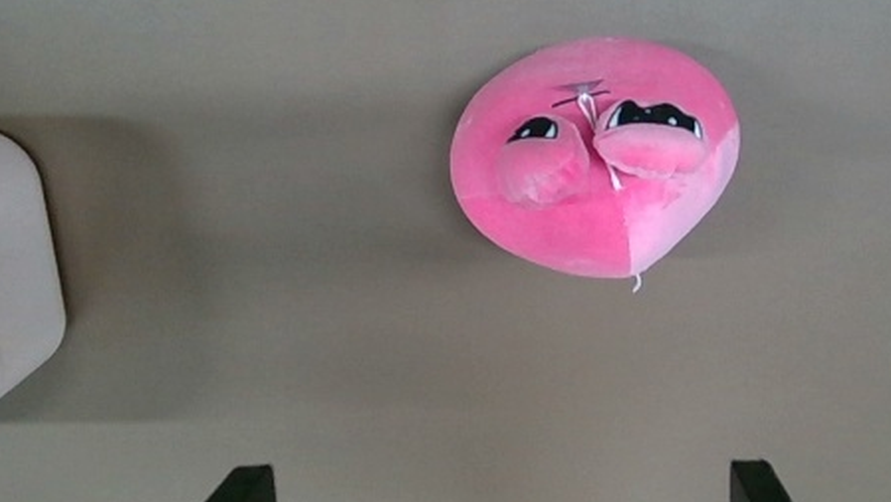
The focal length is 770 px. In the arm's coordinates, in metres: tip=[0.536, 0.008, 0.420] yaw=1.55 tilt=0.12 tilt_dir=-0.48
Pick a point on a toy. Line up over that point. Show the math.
Toy: pixel (594, 153)
Spot straight below the gripper: (558, 198)
Offset right in the picture: about 0.020 m
Offset up in the picture: about 0.023 m
Picture right, in the arm's axes = (cos(yaw), sin(yaw)) = (cos(1.55), sin(1.55)) = (0.021, 1.000)
Picture up, in the arm's axes = (-sin(yaw), cos(yaw)) = (-1.000, 0.021)
Move = offset right * picture right + offset up * picture up = 0.020 * (0.021, 1.000) + 0.023 * (-1.000, 0.021) = (-0.023, 0.020) m
New position = tip + move = (0.536, 0.008) + (-0.023, 0.020) = (0.513, 0.028) m
Length of the move = sqrt((-0.023)^2 + 0.020^2) = 0.030 m
Lined up to begin with (within 0.02 m)? 0.030 >= 0.02, so no
